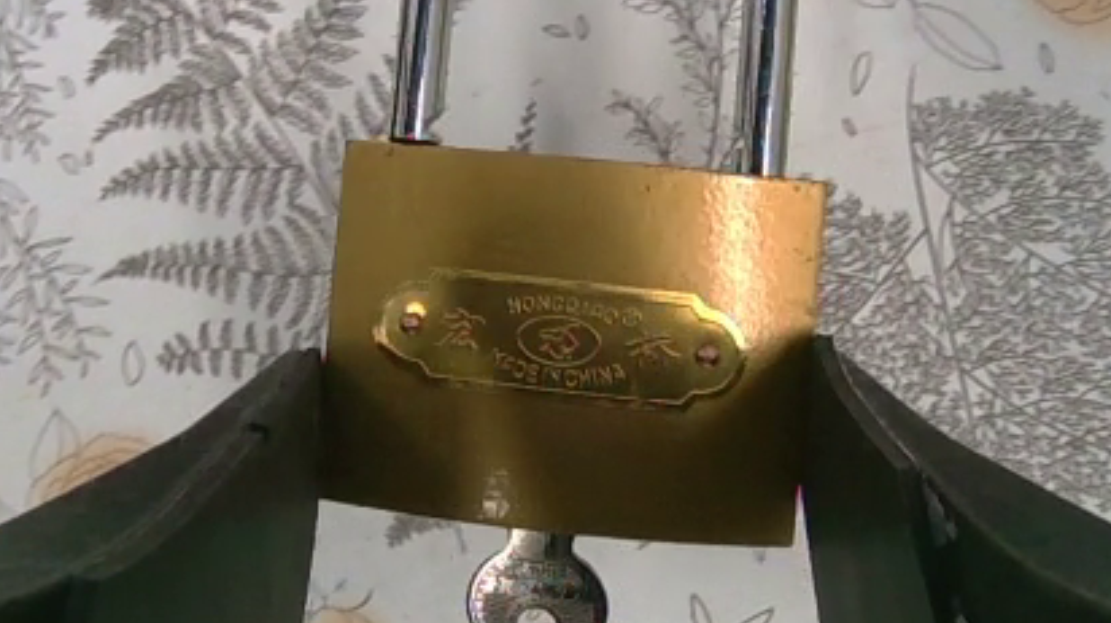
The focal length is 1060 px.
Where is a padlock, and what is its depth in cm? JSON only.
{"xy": [570, 341], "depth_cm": 13.9}
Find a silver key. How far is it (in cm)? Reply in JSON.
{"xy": [535, 597], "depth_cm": 15.0}
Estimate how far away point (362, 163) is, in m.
0.142
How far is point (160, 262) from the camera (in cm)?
23.1
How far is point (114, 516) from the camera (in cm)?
8.7
